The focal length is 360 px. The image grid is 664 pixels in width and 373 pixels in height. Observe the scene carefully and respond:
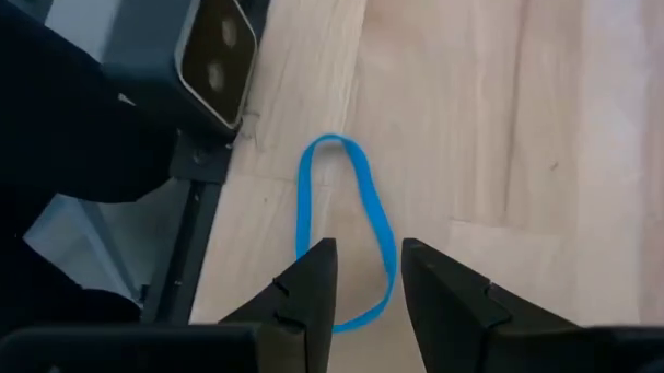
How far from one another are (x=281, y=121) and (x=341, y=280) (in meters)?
0.07

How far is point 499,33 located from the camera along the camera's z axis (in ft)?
0.47

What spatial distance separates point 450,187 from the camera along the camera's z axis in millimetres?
131

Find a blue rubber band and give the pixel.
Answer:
(348,229)

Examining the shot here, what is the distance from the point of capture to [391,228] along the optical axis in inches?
5.08

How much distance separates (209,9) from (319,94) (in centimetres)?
5.1

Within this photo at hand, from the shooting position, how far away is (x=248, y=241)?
131 millimetres

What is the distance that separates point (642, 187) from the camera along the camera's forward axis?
0.13m

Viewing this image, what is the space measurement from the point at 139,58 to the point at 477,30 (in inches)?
4.93

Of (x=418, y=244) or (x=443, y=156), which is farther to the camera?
(x=443, y=156)

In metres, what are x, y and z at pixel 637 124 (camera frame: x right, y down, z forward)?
(0.115, -0.023, 0.132)

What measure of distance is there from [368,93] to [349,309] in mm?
82

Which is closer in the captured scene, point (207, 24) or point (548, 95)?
point (207, 24)

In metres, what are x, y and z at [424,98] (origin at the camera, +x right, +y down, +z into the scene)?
(0.037, -0.034, 0.139)

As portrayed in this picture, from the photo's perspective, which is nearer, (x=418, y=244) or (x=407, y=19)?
(x=418, y=244)

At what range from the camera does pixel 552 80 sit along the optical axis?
0.452 ft

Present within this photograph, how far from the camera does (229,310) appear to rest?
0.13 meters

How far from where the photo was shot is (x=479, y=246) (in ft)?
0.41
